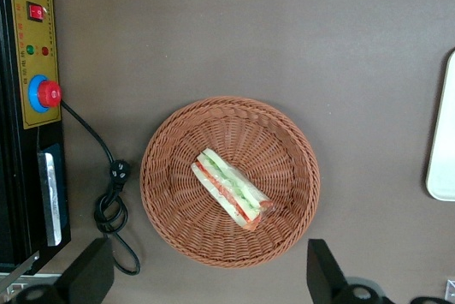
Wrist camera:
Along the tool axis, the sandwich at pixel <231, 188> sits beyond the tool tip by 33 centimetres.
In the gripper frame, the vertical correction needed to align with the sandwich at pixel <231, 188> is 8 centimetres down.
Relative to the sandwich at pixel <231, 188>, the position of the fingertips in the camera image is lower.
